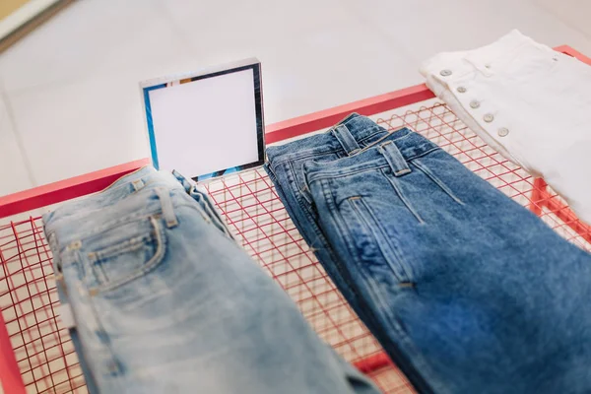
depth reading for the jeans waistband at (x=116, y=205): 1.3 metres
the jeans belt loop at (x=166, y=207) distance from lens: 1.2 metres
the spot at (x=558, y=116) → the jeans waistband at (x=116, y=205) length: 0.7 metres
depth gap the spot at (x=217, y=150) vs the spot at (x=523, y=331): 0.3 metres
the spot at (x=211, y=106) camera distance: 1.4 metres
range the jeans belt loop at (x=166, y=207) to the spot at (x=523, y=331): 0.5 metres
